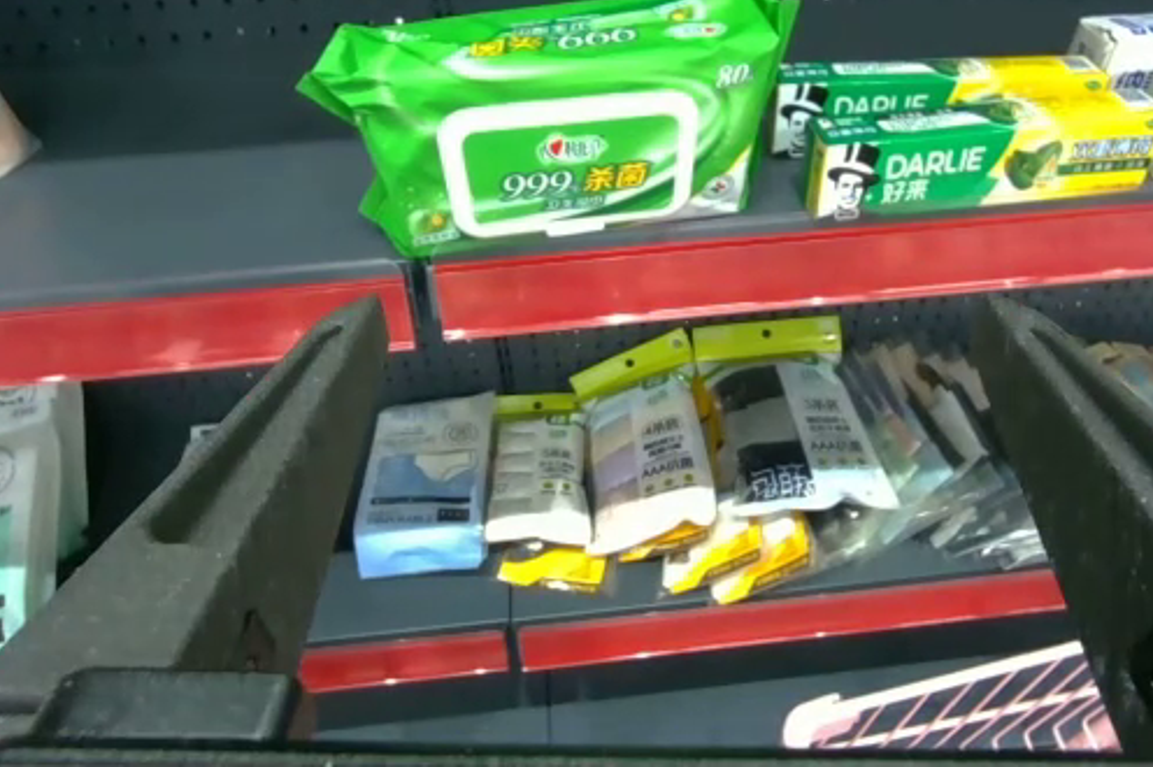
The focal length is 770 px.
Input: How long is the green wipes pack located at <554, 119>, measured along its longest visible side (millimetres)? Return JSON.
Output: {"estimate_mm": 176}
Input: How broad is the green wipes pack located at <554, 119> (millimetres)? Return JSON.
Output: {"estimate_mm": 102}
